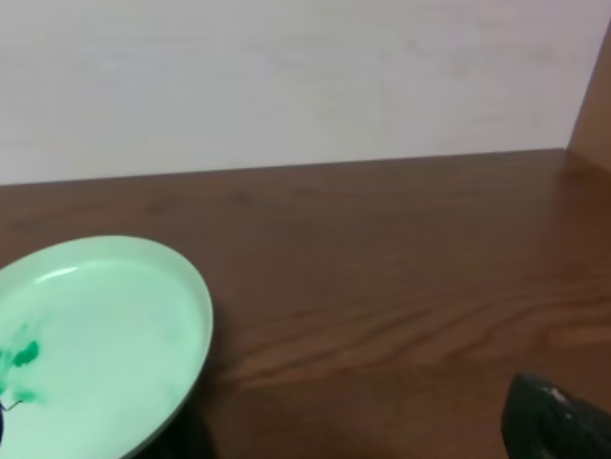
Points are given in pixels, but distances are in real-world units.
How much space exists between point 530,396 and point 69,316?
301 mm

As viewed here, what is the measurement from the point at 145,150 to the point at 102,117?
0.059 m

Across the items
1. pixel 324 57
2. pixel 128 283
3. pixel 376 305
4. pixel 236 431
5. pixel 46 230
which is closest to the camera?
pixel 236 431

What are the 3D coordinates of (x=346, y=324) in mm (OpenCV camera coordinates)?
(29, 70, 381)

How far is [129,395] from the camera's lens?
10.94 inches

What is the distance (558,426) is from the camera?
85mm

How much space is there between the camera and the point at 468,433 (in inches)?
12.02

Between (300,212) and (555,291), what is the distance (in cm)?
23.4

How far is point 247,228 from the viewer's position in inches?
19.37

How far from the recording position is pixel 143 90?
21.13 inches

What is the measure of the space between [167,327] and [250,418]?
0.075 metres

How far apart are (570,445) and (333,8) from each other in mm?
542

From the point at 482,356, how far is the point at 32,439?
0.944 feet

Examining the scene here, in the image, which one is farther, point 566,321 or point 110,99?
point 110,99

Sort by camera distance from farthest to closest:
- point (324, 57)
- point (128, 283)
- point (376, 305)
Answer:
point (324, 57) → point (376, 305) → point (128, 283)

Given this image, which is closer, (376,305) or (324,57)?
(376,305)

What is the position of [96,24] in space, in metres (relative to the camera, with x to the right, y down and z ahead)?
(-0.211, -0.208, 0.492)

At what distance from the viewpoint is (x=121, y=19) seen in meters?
0.497

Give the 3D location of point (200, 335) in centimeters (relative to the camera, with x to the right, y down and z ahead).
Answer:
(-6.2, 6.2, 29.3)

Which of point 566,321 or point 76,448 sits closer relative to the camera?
point 76,448

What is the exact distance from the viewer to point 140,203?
525 millimetres

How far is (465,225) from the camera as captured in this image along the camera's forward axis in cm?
52.4

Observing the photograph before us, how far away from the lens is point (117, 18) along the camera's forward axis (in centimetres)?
49.5
